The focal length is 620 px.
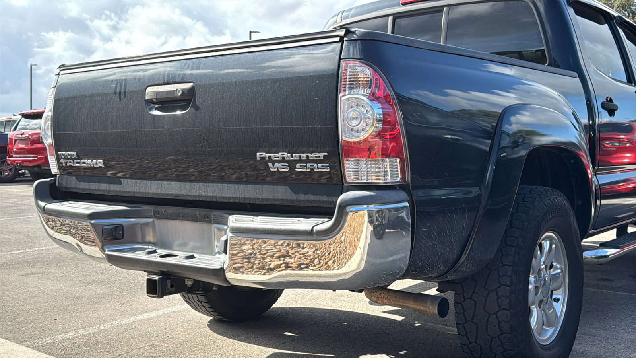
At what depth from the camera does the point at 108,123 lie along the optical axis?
2.99m

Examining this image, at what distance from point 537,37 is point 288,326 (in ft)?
7.61

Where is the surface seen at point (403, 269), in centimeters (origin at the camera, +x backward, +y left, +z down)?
(-231, -32, 34)

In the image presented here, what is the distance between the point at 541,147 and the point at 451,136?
2.67ft

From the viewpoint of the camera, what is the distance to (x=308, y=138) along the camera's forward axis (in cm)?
237

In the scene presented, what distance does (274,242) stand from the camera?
2.37 meters

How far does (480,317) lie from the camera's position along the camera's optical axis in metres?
2.70

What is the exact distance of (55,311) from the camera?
166 inches

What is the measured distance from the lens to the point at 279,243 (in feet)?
7.75

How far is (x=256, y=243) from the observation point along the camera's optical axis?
2406 mm

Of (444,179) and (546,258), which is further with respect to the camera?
(546,258)

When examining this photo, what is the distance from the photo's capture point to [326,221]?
7.59ft

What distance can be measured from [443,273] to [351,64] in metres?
0.95

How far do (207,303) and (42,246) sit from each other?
12.9 ft

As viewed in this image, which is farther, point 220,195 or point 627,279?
point 627,279

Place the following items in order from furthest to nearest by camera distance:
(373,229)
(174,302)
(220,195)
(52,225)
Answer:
(174,302) → (52,225) → (220,195) → (373,229)

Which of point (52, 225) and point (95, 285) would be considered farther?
point (95, 285)

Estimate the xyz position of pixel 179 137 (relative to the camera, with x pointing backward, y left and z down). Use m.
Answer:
(-2.74, 0.61, -0.19)

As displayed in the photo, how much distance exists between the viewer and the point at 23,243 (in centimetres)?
695

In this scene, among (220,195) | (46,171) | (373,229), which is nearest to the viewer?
(373,229)

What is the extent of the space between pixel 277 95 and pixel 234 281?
76 centimetres

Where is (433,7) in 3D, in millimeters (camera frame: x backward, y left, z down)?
(-4137, -772, -1144)

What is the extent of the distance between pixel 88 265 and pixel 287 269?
155 inches
